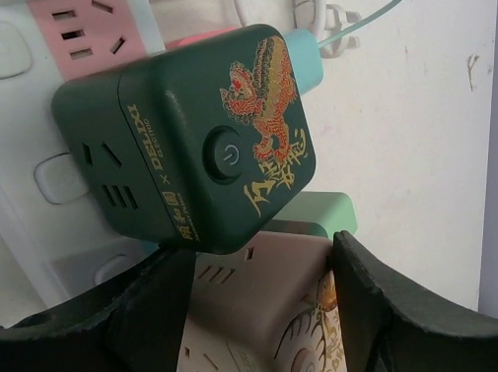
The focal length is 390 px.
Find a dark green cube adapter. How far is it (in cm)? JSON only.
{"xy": [189, 140], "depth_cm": 9.6}
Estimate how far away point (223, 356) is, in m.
0.128
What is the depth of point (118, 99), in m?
0.100
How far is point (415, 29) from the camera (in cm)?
34.0
